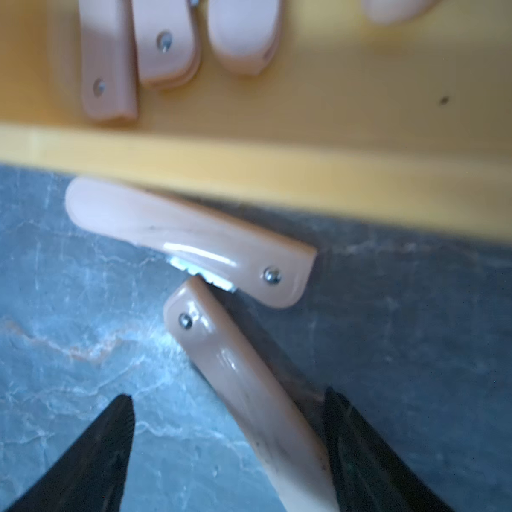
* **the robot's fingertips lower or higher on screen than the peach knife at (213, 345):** lower
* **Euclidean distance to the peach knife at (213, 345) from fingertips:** 2 centimeters
